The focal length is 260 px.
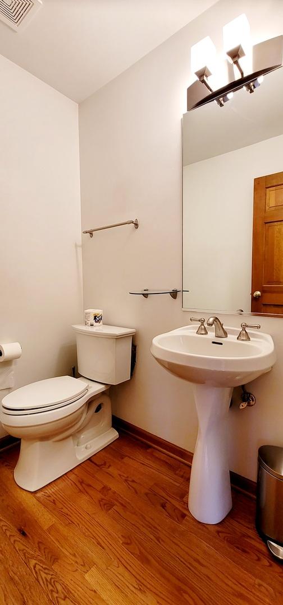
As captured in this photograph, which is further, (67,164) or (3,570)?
(67,164)

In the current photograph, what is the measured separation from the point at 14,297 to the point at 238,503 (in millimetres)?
1617

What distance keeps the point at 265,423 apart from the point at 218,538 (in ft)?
1.62

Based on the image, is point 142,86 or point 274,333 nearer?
point 274,333

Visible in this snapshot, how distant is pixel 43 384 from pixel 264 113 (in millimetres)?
1730

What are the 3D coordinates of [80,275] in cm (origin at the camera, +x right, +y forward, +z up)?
(-47, 199, 21)

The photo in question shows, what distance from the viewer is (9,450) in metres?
1.61

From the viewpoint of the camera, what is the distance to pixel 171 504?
4.00 ft

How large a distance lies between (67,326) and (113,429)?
2.56ft

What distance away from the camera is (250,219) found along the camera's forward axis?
46.9 inches

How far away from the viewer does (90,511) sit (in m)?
1.18

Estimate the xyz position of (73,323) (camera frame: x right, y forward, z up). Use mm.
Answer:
(-512, 1980, -159)

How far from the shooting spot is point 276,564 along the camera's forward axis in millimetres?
960

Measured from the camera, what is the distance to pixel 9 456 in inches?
61.3

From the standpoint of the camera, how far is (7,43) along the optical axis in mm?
1439

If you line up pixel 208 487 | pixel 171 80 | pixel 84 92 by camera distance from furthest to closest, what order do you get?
pixel 84 92, pixel 171 80, pixel 208 487

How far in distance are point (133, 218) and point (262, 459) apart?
1.40 m

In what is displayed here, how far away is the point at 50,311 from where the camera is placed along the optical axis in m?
1.81

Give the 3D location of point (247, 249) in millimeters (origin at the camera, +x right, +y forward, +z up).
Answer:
(488, 1208, 245)

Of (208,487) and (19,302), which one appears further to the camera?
(19,302)

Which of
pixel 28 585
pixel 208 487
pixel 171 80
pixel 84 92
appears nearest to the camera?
pixel 28 585

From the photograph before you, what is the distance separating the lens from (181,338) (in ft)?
4.14

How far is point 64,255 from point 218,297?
1146 millimetres
